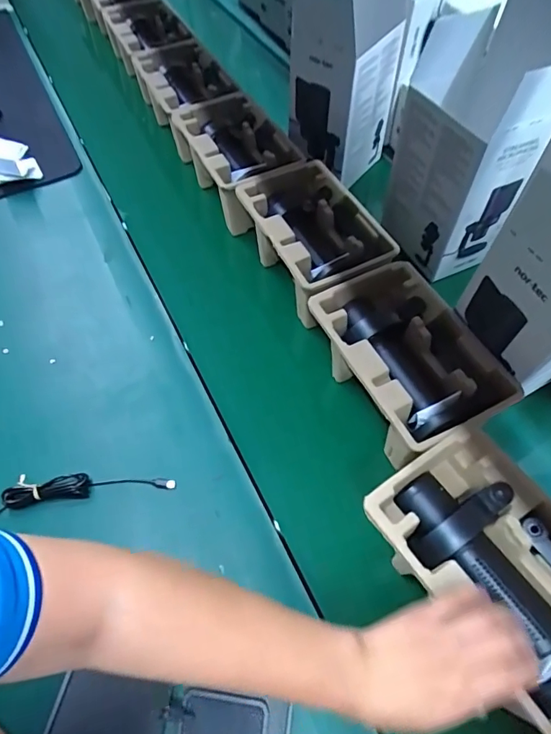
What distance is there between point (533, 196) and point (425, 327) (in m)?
0.175

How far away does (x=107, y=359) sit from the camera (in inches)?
24.25

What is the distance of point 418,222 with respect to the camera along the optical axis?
0.680 meters

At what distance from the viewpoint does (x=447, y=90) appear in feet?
2.033

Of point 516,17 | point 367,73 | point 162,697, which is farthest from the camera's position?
point 367,73

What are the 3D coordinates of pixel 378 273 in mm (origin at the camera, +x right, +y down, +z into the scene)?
(130, -118, 577)

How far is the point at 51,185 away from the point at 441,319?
711 mm

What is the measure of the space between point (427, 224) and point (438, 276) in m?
0.080

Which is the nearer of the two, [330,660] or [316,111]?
[330,660]

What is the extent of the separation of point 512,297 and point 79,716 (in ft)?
1.827

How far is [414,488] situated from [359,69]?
55.7cm

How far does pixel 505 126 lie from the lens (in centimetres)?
50.6

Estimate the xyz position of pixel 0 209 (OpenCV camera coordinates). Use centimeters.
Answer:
(-48.5, -27.9, 81.1)

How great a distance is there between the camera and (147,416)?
1.926 ft

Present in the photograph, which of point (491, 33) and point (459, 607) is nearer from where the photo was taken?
point (459, 607)

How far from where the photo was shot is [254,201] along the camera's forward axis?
0.646m

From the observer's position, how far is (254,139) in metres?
0.750

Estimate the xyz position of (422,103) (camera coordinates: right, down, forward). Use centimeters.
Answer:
(17.9, -32.1, 55.8)

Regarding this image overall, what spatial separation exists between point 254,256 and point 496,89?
41.2cm

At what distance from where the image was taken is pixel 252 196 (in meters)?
0.656

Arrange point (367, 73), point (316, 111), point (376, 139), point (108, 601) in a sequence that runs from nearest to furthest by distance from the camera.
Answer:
point (108, 601)
point (367, 73)
point (316, 111)
point (376, 139)

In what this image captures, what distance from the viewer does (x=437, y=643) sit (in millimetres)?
328

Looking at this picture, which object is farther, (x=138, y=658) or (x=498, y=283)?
(x=498, y=283)
